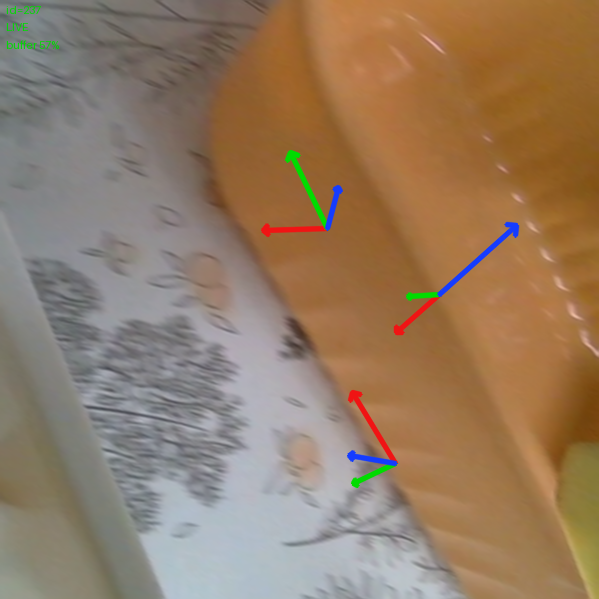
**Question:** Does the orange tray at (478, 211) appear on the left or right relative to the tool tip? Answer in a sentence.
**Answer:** Relative to my fingers, the orange tray at (478, 211) is on my right.

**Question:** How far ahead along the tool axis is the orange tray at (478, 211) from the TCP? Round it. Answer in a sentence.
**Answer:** The approach-axis offset between the TCP and the orange tray at (478, 211) is 15 centimetres.

